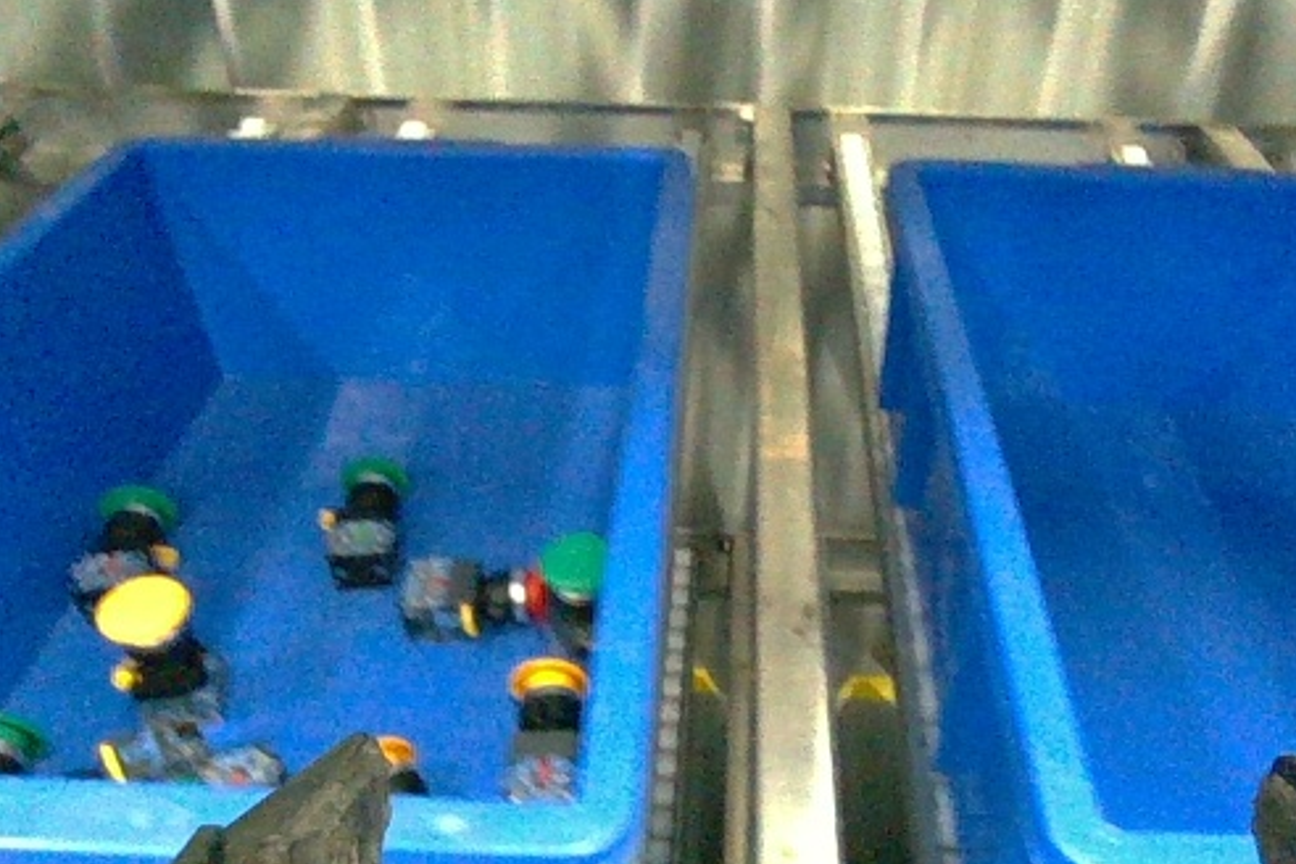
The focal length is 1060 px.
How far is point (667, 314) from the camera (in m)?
0.529
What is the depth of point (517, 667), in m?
0.539
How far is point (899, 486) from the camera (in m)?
0.587
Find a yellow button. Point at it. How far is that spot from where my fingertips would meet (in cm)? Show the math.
Where the fingertips would meet: at (805, 765), depth ≈ 10.2 cm
Yellow button: at (143, 615), depth ≈ 49.6 cm
Forward = object depth − fingertip depth = 49.6 − 10.2 = 39.4 cm
Right of the fingertips ≈ -27.9 cm
Down from the fingertips ≈ 1.2 cm
Straight-line distance = √(forward² + right² + down²) = √(39.4² + (-27.9)² + 1.2²) = 48.3 cm
